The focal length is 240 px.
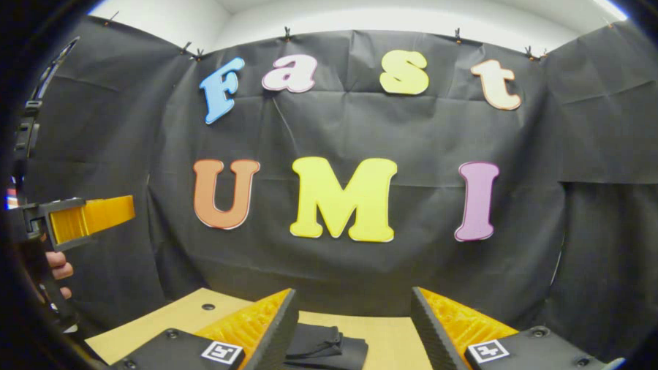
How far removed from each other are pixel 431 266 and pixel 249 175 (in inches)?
30.90

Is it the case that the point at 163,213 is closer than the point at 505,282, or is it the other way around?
the point at 505,282

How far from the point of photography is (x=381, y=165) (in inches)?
31.17

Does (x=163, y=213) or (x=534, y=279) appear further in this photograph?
(x=163, y=213)

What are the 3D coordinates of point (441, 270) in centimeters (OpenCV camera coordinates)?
(40.3, 35.4, 73.0)

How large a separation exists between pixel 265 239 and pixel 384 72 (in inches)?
34.63

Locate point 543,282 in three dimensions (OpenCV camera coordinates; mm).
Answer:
(914, 471, 601)

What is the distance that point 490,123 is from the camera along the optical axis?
0.713 metres

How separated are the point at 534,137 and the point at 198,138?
1.452 meters

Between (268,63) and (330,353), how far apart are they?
1251 mm

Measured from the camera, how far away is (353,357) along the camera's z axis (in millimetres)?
507

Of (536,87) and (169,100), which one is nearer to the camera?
(536,87)

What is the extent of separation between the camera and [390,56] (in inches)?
32.04

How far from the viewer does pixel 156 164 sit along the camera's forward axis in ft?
3.283

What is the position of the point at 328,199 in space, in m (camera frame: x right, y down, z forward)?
(-0.002, 0.059, 0.819)

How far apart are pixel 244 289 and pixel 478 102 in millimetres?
1316

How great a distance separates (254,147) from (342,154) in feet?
1.162

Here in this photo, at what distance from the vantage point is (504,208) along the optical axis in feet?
2.247

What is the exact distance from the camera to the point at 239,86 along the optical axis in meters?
0.908

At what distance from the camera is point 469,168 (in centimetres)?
72.1

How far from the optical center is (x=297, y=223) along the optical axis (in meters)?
0.839
